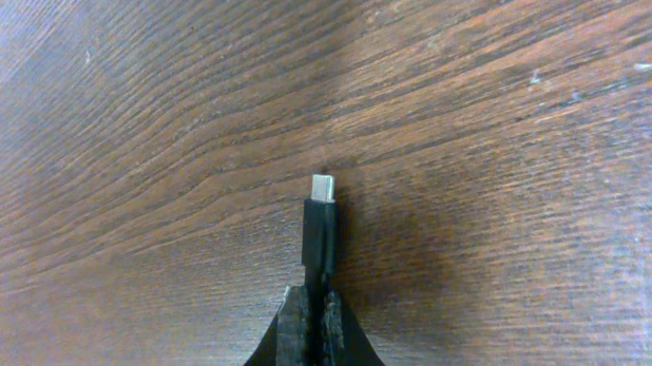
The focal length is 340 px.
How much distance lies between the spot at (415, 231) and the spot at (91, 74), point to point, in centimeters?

My estimate is 15.0 cm.

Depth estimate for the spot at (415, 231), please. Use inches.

Approximately 3.5 in.

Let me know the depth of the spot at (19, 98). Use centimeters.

Maybe 18.0 cm.

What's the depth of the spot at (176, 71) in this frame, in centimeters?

12.1 cm or so.

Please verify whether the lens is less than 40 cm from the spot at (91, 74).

yes

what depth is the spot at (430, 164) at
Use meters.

The camera is 0.084 m from the spot at (430, 164).

